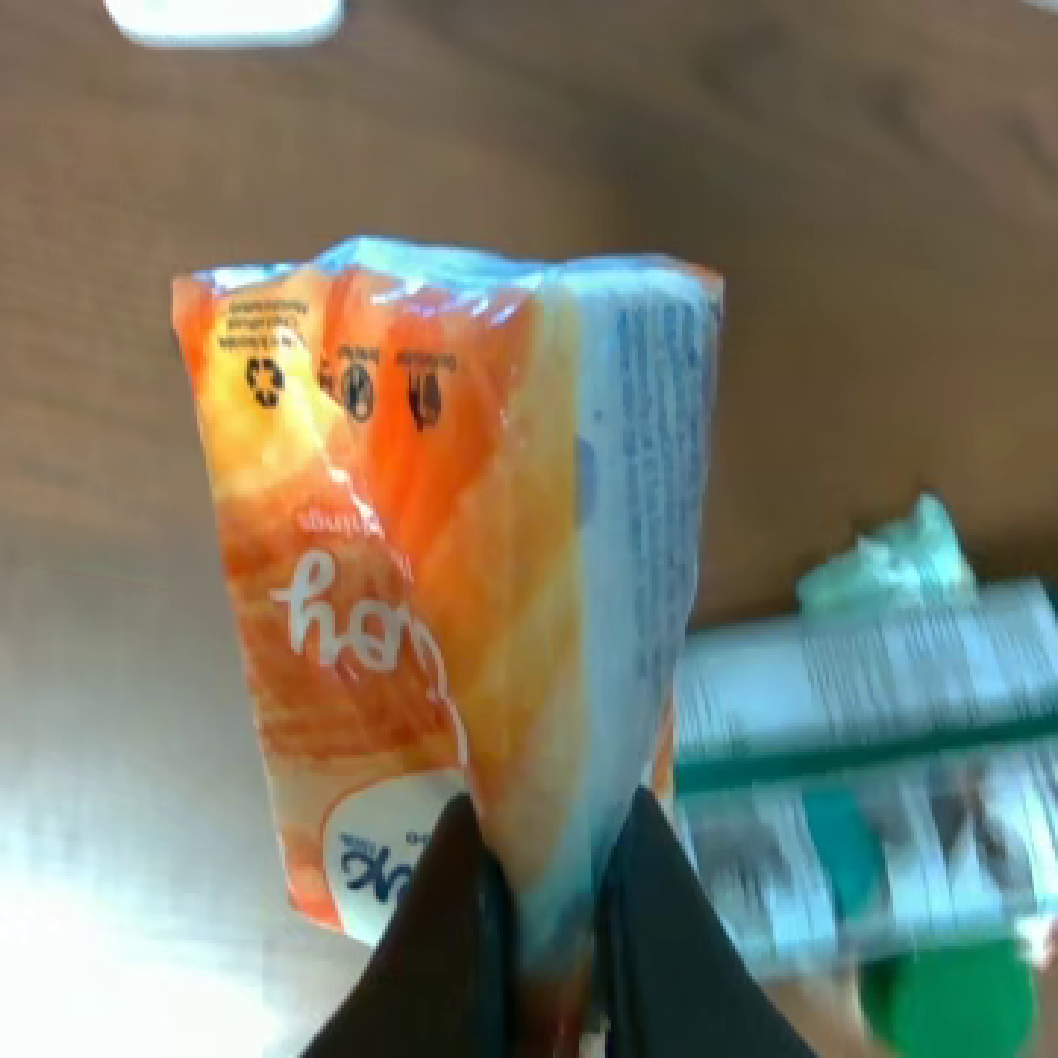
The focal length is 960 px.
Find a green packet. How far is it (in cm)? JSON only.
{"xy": [944, 777], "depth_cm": 38.6}
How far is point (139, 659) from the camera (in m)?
0.38
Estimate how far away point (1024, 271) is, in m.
0.48
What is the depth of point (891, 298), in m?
0.46
